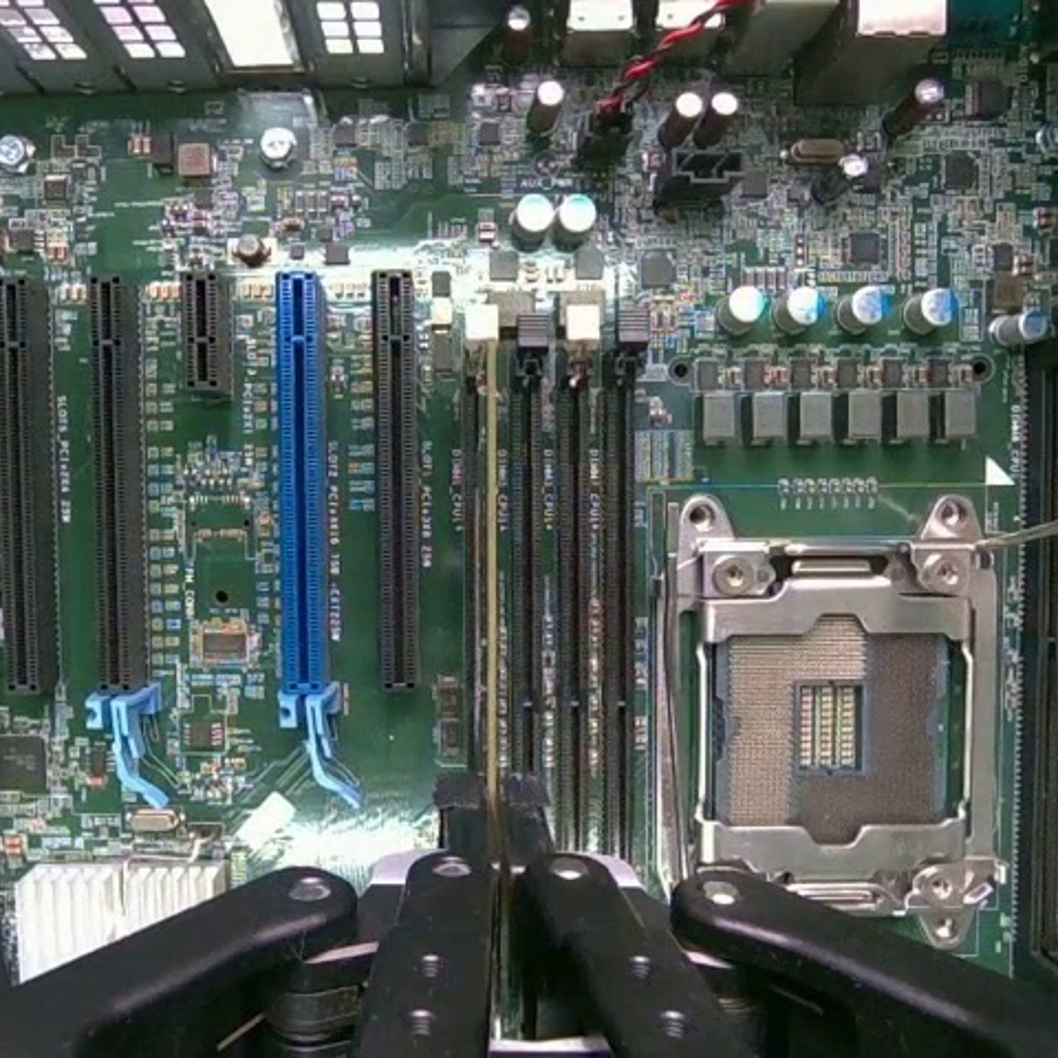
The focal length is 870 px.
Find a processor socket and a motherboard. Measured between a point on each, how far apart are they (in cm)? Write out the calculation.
Processor socket: pixel (827, 730), depth ≈ 19.3 cm
Motherboard: pixel (232, 221), depth ≈ 19.2 cm
Offset across the image ≈ 17.5 cm
Depth offset = 19.3 - 19.2 = 0.1 cm
Total distance = sqrt(offset across the image^2 + depth offset^2) = sqrt(17.5^2 + 0.1^2) = 17.5 cm
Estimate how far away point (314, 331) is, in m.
0.184
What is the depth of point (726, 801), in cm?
19.3
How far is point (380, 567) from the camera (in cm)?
19.3
